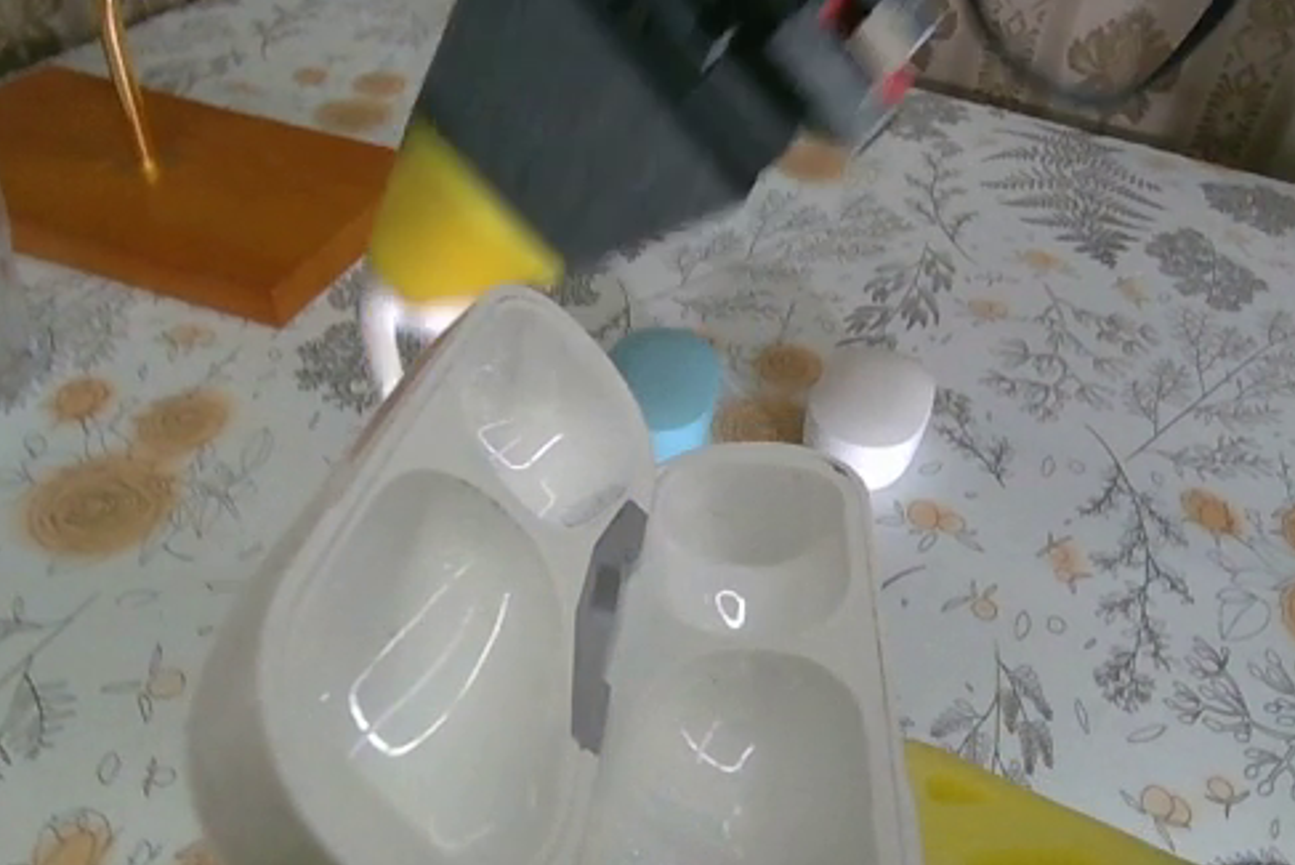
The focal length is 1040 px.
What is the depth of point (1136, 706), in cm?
30.5
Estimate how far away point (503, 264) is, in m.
0.176
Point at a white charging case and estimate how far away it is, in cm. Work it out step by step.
Location: (538, 682)
Edge pixels: (281, 543), (921, 863)
Apparent span = √((921 − 281)² + (863 − 543)²) = 716 px
Physical span ≈ 4.1 cm
Depth = focal length × physical span / apparent span = 1040 × 4.1 / 716 = 6.0 cm
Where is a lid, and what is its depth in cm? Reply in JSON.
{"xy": [397, 727], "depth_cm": 5.6}
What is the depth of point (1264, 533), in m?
0.366
